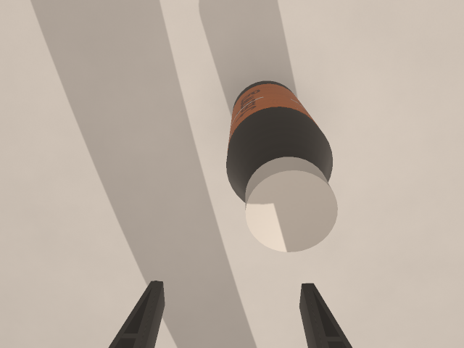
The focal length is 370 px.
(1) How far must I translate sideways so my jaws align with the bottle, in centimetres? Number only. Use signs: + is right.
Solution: 1.6
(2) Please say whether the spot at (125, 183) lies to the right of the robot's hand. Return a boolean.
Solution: False
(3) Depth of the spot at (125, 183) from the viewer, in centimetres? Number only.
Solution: 27.8
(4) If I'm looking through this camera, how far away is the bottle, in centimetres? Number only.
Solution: 11.7
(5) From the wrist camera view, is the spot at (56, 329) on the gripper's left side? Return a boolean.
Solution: True
